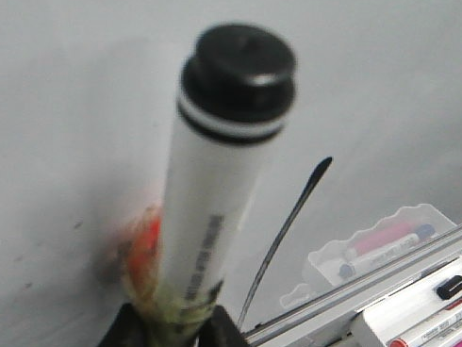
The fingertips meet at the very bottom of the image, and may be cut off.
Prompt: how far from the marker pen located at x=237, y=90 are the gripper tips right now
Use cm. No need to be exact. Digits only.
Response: 7

